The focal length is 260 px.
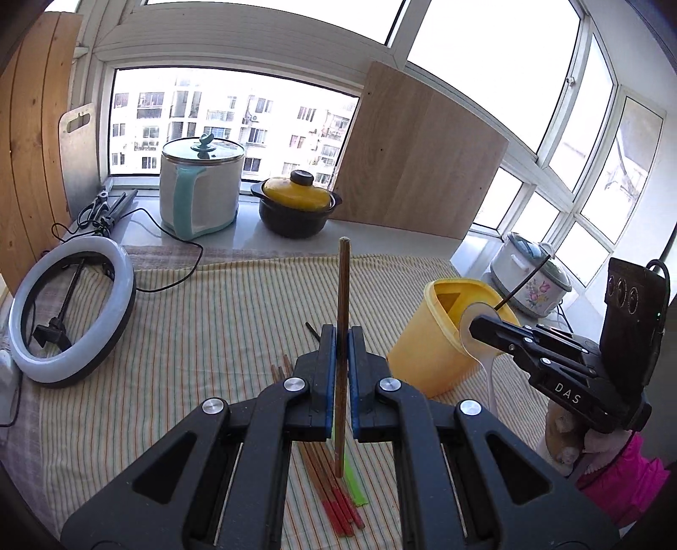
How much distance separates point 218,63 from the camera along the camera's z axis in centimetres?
38.4

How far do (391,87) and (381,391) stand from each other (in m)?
0.624

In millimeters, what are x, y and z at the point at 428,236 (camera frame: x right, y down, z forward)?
(286, -100, 802)

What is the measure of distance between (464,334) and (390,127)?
1.757ft

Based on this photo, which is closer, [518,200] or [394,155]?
[394,155]

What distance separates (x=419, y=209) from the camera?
0.743 m

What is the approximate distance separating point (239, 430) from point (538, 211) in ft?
5.637

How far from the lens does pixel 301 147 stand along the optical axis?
24.81 inches

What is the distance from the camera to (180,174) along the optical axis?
0.333 metres

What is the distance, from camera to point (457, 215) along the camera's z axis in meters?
0.809

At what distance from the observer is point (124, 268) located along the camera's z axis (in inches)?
10.24

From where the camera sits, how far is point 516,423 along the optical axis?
12.50 inches

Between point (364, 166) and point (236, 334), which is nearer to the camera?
point (236, 334)

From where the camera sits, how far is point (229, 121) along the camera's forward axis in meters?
0.520

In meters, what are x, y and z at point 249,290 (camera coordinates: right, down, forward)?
(-0.138, 0.036, 0.384)

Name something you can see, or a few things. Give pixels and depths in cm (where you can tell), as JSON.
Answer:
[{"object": "teal-and-white cooker", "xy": [198, 190], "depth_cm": 36.9}, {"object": "wooden board", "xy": [415, 169], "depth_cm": 65.2}, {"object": "floral cooker", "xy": [533, 283]}, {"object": "yellow bucket", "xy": [427, 351], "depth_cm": 27.5}, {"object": "brown wooden chopstick", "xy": [342, 296]}, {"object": "yellow-lidded black pot", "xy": [297, 204], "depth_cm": 49.1}]

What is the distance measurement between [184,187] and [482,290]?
18.86 inches

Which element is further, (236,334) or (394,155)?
(394,155)
